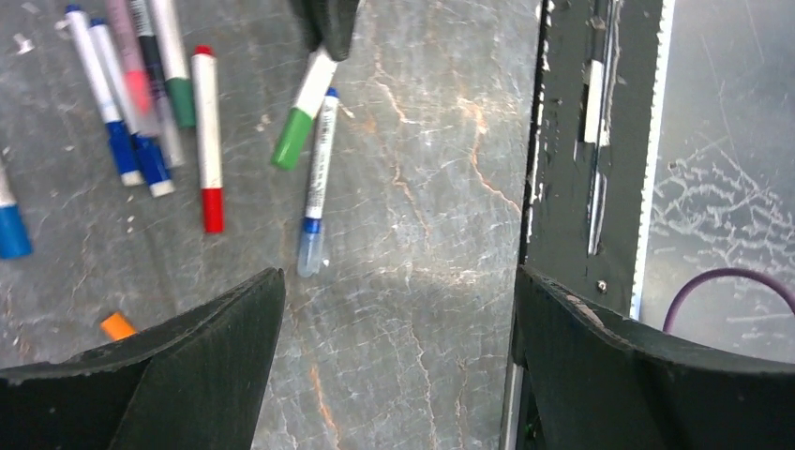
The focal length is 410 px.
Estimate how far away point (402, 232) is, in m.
0.316
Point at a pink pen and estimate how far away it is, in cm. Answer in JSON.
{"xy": [120, 18], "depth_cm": 24.6}
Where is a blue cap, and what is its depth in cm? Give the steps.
Position in the image: (15, 243)
Opposite edges: (16, 205), (16, 257)
Size in pixels = 257 - 205 = 52 px
Real size ≈ 3.1 cm
Distance = focal length * real size / size in pixels = 410 * 3.1 / 52 = 24.4 cm
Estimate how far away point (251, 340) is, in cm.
11.5
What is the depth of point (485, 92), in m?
0.324
